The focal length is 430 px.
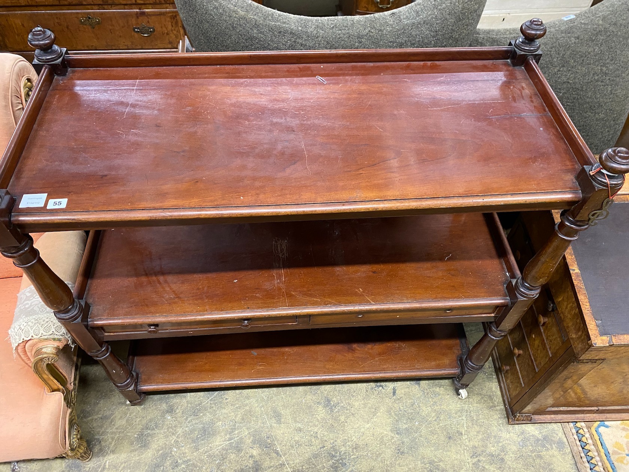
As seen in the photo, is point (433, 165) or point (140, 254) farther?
point (140, 254)

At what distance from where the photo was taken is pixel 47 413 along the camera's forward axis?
43.4 inches

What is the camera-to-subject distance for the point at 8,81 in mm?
1109

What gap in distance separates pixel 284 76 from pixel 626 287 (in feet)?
3.28

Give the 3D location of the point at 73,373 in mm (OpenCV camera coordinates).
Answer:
(-664, 378, 1190)

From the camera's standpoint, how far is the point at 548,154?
854 millimetres

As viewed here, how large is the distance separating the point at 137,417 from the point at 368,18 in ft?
4.51

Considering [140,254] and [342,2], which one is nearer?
[140,254]

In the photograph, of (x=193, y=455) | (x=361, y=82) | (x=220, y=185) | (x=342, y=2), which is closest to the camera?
(x=220, y=185)

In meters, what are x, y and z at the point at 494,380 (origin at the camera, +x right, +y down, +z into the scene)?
(0.62, 0.50, 1.49)

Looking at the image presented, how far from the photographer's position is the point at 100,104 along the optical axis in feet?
3.02

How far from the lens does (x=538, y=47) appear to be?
1015mm

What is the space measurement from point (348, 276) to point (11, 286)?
0.96 m

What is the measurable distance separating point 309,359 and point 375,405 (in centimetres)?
29

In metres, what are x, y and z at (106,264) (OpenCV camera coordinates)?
(-0.53, 0.07, 1.10)

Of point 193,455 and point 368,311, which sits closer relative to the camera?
point 368,311

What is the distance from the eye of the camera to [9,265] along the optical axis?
1.27m

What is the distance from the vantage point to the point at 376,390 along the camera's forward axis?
1.47 meters

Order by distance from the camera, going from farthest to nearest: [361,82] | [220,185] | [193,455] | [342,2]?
[342,2] → [193,455] → [361,82] → [220,185]

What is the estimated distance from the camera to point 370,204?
2.52 feet

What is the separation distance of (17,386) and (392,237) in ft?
3.45

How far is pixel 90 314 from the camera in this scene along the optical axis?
102 cm

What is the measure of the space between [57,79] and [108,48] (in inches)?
58.5
